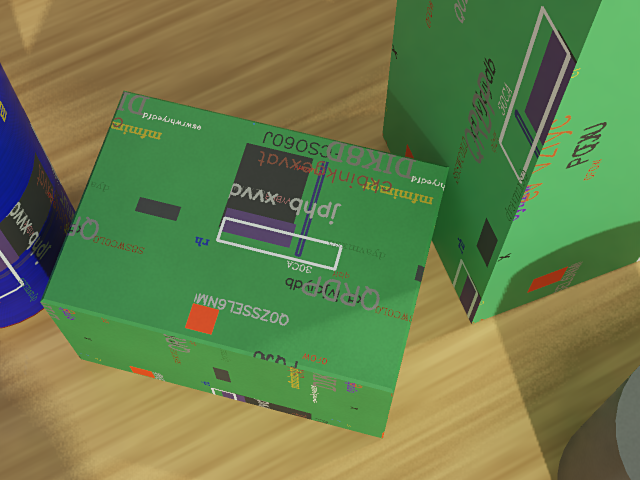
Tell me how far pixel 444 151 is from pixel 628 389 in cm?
7.8

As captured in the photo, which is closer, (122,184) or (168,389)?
(122,184)

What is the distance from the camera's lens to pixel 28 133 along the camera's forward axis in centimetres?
26.3

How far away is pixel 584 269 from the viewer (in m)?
0.306

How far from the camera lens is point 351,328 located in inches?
10.24

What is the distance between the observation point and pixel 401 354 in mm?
258

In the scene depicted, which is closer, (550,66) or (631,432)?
(550,66)

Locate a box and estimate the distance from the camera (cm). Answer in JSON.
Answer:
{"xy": [247, 261], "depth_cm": 26.7}

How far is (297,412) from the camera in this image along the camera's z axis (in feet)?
0.977

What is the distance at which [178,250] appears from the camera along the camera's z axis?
0.268 m

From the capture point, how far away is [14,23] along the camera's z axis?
1.167 ft

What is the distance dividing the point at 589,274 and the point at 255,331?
0.110 meters

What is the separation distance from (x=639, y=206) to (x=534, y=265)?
3.1 centimetres

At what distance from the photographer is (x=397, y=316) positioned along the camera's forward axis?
261mm

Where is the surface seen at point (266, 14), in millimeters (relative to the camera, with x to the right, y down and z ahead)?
(-18, -76, 357)

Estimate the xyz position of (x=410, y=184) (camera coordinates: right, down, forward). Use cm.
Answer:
(2.4, -1.4, 27.6)

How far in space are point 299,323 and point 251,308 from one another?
1.3cm
